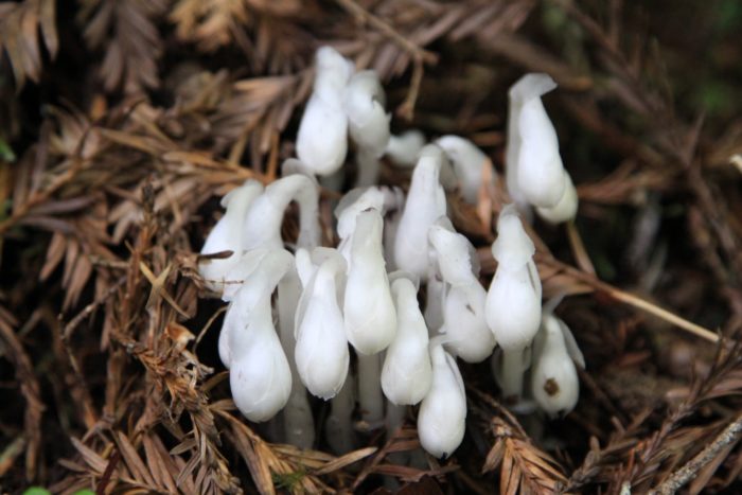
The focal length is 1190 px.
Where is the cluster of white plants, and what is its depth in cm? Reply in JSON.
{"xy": [390, 276], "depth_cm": 22.7}
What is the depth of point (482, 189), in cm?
25.9
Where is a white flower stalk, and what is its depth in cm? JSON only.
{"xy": [514, 299], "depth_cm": 21.6}
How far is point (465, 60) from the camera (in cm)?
30.7
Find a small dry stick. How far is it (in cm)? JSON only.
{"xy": [632, 300], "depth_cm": 25.7}
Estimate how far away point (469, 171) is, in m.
0.262
